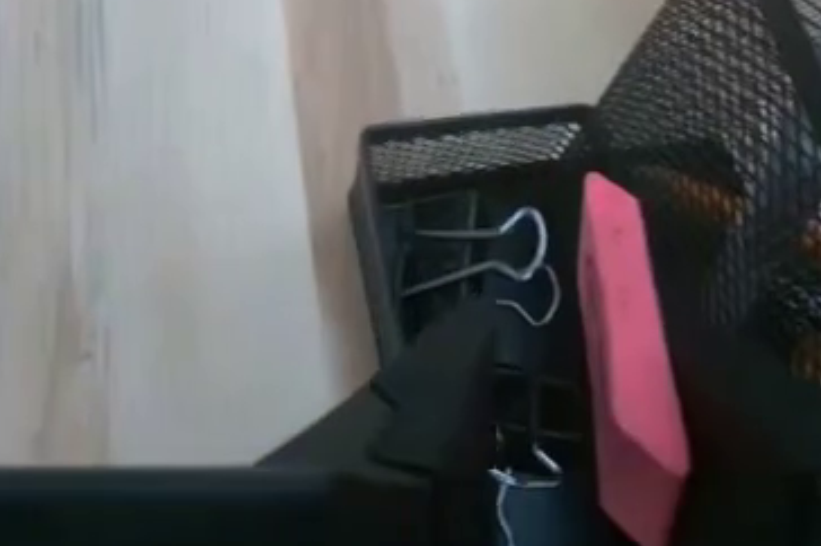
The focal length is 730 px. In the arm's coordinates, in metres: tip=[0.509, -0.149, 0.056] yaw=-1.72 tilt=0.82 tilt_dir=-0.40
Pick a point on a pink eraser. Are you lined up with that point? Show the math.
Pink eraser: at (628, 346)
Going straight down, the gripper lands at: (569, 316)
Error right in the picture ≈ 0.000 m
Error up in the picture ≈ -0.009 m
Picture right, in the arm's axes = (cos(yaw), sin(yaw)) = (cos(-1.72), sin(-1.72)) = (-0.149, -0.989)
Picture up, in the arm's axes = (-sin(yaw), cos(yaw)) = (0.989, -0.149)
Move = error right · picture right + error up · picture up = 0.000 · (-0.149, -0.989) + (-0.009) · (0.989, -0.149) = (-0.009, 0.001) m
New position = tip + move = (0.509, -0.149) + (-0.009, 0.001) = (0.500, -0.148) m
Distance to move = √((-0.009)² + 0.001²) = 0.009 m
Lined up (within 0.02 m)? 0.009 < 0.02, so yes
